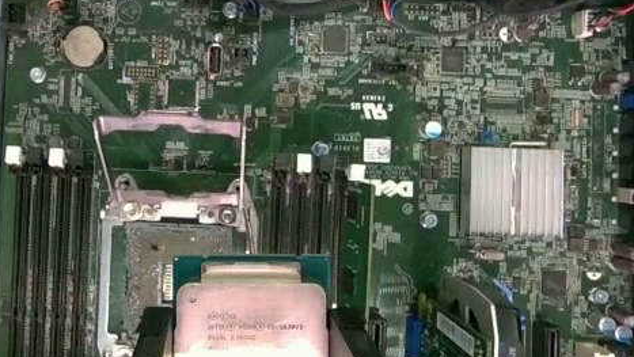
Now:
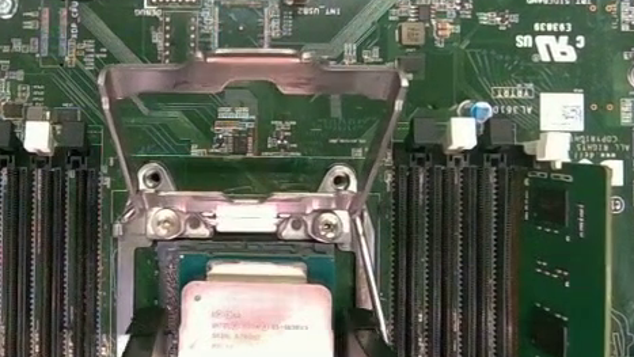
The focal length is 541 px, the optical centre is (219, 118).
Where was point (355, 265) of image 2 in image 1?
[245, 240]
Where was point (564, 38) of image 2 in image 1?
[380, 105]
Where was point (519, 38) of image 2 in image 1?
[352, 104]
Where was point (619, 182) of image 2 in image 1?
[410, 195]
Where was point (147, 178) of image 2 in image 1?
[121, 183]
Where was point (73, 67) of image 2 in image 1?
[78, 113]
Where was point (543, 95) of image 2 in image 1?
[366, 140]
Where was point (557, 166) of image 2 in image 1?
[356, 184]
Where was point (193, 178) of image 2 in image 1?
[149, 184]
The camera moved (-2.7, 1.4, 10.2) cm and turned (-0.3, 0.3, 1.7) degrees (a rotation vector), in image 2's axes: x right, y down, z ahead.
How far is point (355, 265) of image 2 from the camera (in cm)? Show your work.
Same point in image 1: (245, 240)
Lens distortion: small
Corrected for the turn = (245, 240) rotated by (0.3, -0.3, -1.7) degrees = (246, 236)
Parallax in x = 246 − 355 = -109 px
Pixels from centre = 246 − 219 = 27 px
Depth = (focal length × move right − pixels from centre × move ahead) / parallax = (541 × (-2.7) − 27 × 10.2) / (-109) = (-1460.7 − 275.4) / (-109) = -1736.1 / (-109) = 15.9 cm
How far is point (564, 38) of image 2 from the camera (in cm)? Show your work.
Same point in image 1: (380, 105)
Lens distortion: small
Corrected for the turn = (380, 105) rotated by (0.3, -0.3, -1.7) degrees = (376, 97)
Parallax in x = 376 − 564 = -188 px
Pixels from centre = 376 − 219 = 157 px
Depth = (focal length × move right − pixels from centre × move ahead) / parallax = (541 × (-2.7) − 157 × 10.2) / (-188) = (-1460.7 − 1601.4) / (-188) = -3062.1 / (-188) = 16.3 cm
